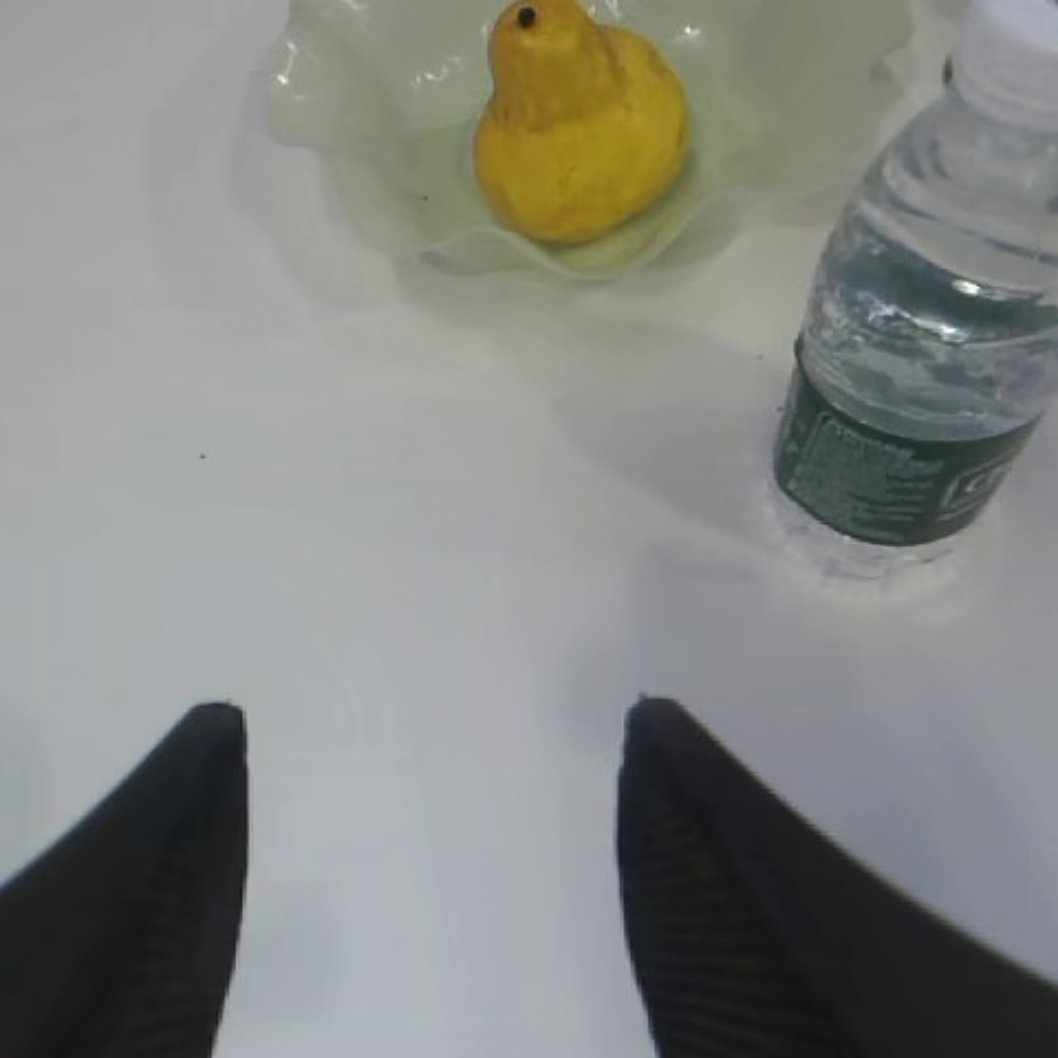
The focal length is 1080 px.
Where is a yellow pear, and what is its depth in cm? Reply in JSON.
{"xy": [583, 126], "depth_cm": 35.3}
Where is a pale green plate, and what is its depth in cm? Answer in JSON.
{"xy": [378, 82], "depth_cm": 43.1}
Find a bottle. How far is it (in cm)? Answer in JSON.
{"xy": [962, 292], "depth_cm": 22.2}
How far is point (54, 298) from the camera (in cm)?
43.1
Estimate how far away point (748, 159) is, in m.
0.41
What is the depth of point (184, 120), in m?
0.47
